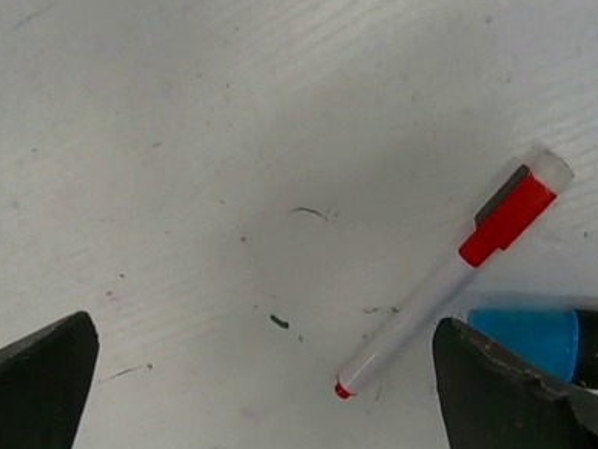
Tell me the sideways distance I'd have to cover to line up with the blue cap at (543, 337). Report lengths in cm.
right 8.8
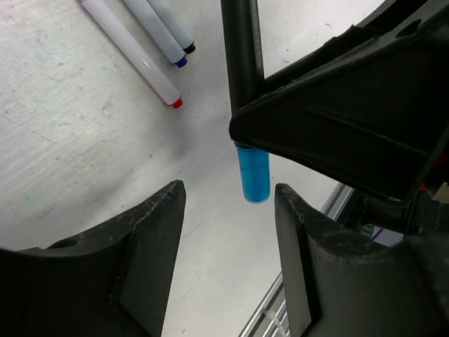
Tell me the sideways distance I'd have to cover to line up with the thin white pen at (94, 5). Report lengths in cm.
left 6.3
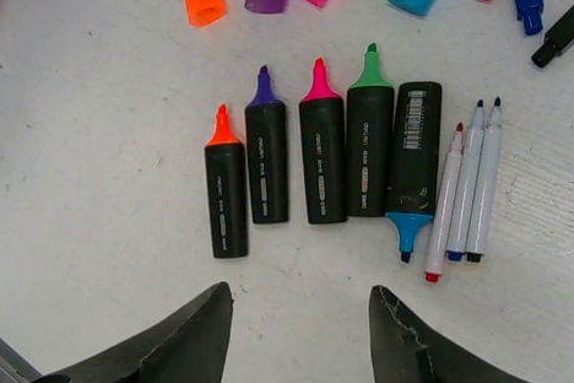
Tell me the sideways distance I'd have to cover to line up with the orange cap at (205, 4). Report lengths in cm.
left 7.1
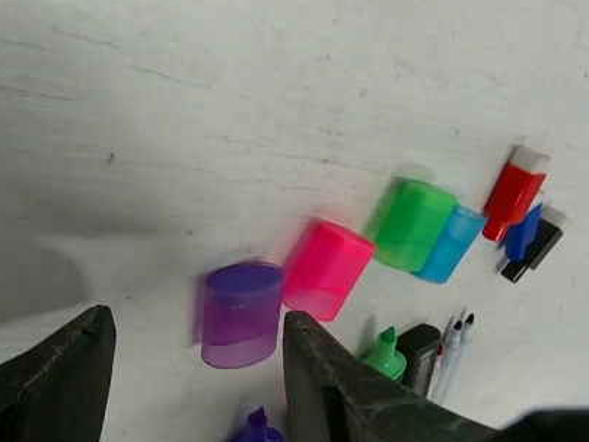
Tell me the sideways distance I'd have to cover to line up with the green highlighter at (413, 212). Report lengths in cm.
right 7.4
